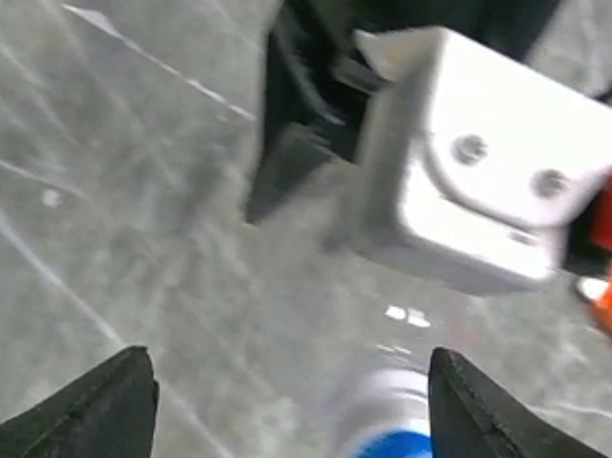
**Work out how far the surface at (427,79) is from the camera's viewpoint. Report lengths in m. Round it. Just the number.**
0.16

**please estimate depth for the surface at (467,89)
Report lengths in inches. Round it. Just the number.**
6

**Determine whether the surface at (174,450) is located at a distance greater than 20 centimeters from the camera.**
Yes

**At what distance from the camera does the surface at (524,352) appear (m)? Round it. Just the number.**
0.55

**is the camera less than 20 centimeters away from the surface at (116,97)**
No

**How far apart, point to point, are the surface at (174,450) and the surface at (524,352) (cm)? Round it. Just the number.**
26

